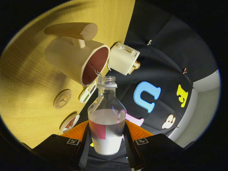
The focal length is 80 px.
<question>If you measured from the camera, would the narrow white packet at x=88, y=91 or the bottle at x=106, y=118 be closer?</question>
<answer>The bottle</answer>
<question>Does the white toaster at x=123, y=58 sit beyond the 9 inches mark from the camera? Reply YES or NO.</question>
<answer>YES</answer>
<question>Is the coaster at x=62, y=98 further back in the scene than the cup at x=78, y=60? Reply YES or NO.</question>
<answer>YES</answer>
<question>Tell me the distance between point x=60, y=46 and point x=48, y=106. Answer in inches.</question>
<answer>7.8 inches</answer>
